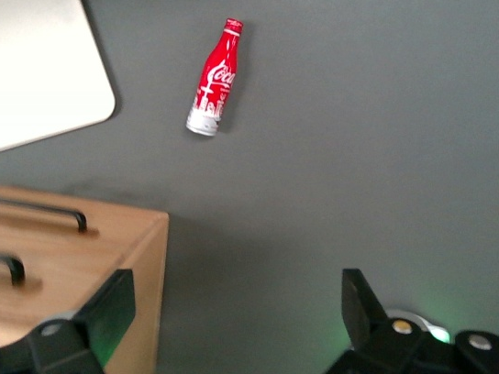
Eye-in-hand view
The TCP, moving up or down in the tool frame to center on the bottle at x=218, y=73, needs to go 0.127 m up.
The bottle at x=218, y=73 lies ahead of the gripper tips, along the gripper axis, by 0.414 m.
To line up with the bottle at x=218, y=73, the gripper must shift left.
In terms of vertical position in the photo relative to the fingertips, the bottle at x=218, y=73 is further up.
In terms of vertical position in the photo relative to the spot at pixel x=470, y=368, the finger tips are further up.
